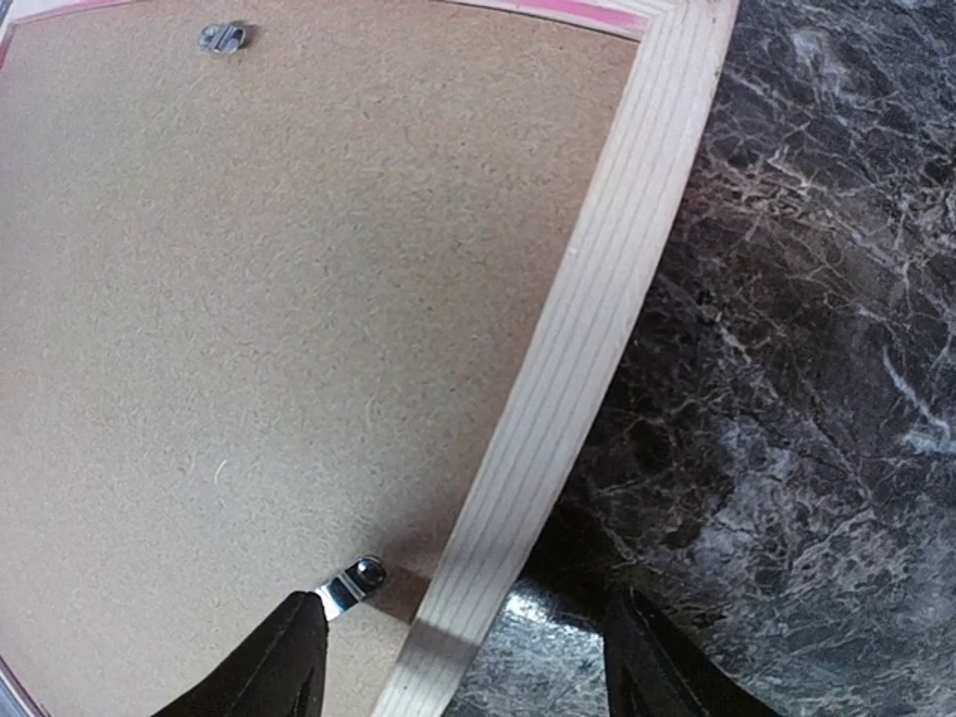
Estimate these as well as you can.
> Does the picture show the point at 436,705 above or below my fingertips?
The point at 436,705 appears below the fingertips in the picture.
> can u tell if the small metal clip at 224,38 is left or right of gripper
The lateral correction needed for the small metal clip at 224,38 is to the left.
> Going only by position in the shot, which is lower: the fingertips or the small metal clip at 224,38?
In the shot, the fingertips appear lower than the small metal clip at 224,38.
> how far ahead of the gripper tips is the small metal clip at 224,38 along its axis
Only counting the approach direction, the small metal clip at 224,38 is forward of the fingertip plane by 8.1 cm.
